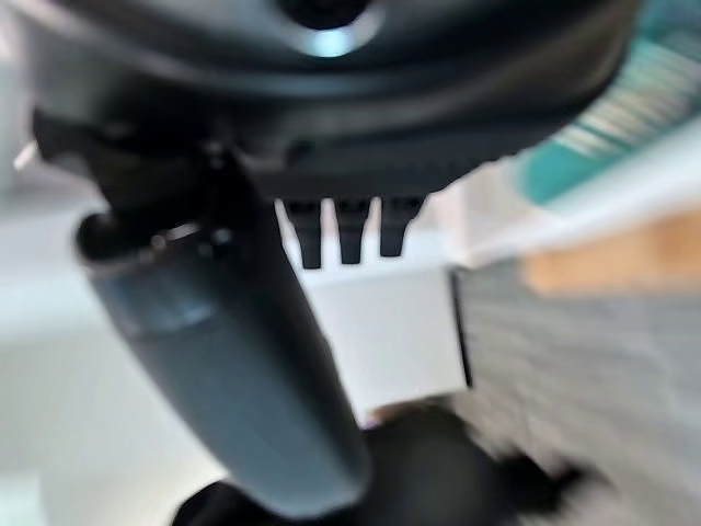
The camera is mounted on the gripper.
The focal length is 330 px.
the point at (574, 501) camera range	11.8 cm
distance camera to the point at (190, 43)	4.0 cm
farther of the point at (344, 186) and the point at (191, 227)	the point at (344, 186)
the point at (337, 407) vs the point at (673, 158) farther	the point at (673, 158)
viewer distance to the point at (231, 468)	7.4 cm
